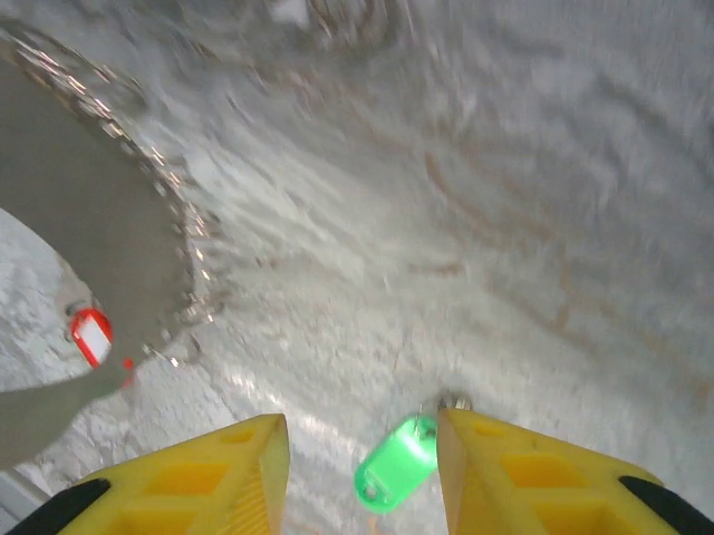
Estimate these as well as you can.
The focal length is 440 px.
Q1. Moving the red-tagged key located at (90,328) horizontally to reach the green-tagged key located at (403,461): right or left?
A1. right

Q2. Compared with the green-tagged key located at (403,461), is the red-tagged key located at (90,328) down or up in the picture?
A2. up

Q3. Is advancing the gripper 8.3 centimetres enough to take its fingertips past the red-tagged key located at (90,328)?
A3. nope

Q4. Moving the gripper 4.5 centimetres ahead, are its fingertips left short of the green-tagged key located at (403,461)?
A4. yep

